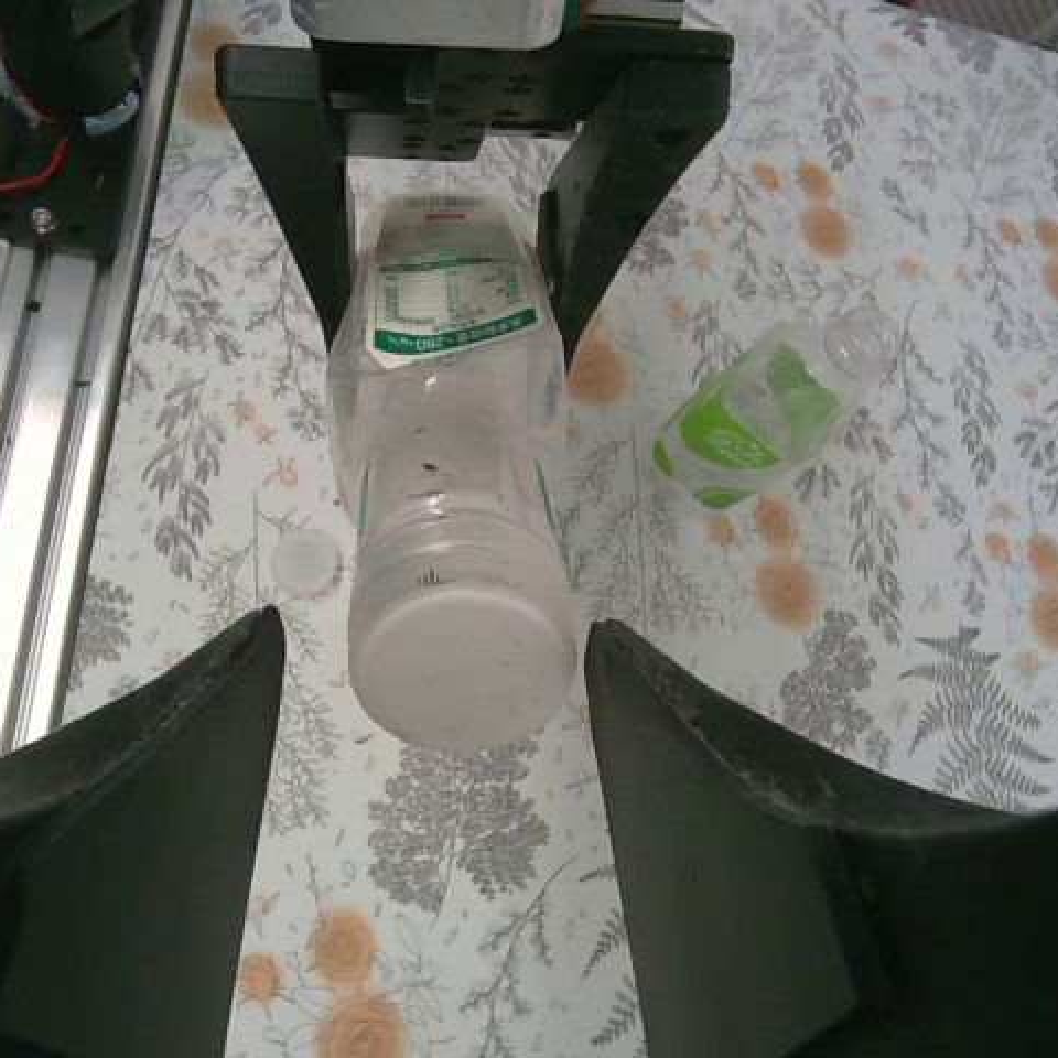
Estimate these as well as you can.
Operator: For the log: distance between the small white round cap @ (309, 563) and the green-tinted plastic bottle @ (748, 411)?
a. 224 mm
b. 349 mm
Robot: a.
Operator: Could a parallel gripper set to 20 mm close around the green-tinted plastic bottle?
a. Yes
b. No
Robot: b.
Operator: At what distance from the camera does the green-tinted plastic bottle appear?
a. 403 mm
b. 621 mm
Robot: a.
